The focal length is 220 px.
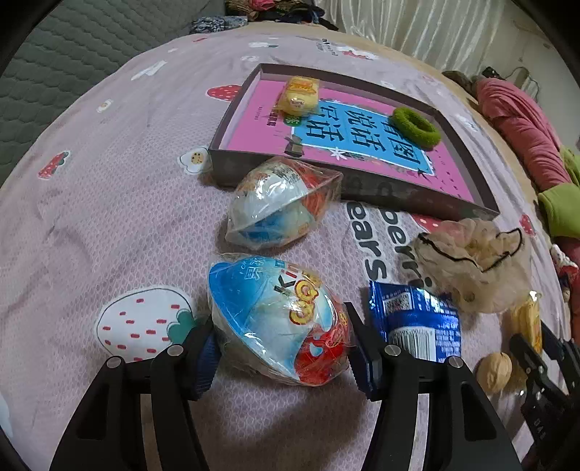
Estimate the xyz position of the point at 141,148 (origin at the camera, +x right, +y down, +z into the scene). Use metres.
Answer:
(-0.146, -0.101, 0.174)

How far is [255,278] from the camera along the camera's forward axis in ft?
0.262

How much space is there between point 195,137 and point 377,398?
0.789 ft

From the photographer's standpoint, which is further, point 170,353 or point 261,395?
point 261,395

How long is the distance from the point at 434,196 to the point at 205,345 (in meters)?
0.199

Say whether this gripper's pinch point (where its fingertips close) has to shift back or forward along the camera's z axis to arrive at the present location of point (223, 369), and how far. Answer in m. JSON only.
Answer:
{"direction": "back", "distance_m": 0.027}

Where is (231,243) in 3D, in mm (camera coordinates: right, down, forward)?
(-36, -3, 142)

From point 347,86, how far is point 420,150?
0.151 meters

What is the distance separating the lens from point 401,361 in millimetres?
66

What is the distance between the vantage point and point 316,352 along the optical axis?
74mm

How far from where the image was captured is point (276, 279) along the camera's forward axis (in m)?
0.080

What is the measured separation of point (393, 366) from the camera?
65 mm

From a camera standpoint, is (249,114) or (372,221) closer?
(372,221)

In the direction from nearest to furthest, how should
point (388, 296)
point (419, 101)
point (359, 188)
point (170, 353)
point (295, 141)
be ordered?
point (170, 353) → point (388, 296) → point (359, 188) → point (295, 141) → point (419, 101)

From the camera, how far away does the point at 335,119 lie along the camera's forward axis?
0.232m

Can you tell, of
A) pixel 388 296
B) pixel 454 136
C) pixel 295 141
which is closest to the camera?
pixel 388 296

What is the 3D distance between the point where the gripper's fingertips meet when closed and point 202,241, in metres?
0.068

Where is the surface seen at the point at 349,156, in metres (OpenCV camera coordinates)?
(0.062, -0.090, 0.200)

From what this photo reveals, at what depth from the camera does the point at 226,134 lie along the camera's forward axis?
17.8 cm

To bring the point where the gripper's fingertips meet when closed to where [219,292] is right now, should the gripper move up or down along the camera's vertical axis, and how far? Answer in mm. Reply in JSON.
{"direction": "up", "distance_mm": 18}

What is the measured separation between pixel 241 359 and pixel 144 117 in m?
0.286

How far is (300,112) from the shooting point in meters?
0.214

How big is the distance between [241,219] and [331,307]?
66 millimetres

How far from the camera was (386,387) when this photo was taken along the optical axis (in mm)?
60

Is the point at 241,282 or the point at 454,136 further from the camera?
the point at 454,136

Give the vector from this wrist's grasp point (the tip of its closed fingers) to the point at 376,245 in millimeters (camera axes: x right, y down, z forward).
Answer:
(67, -37, 27)

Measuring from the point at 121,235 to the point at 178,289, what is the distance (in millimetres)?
65
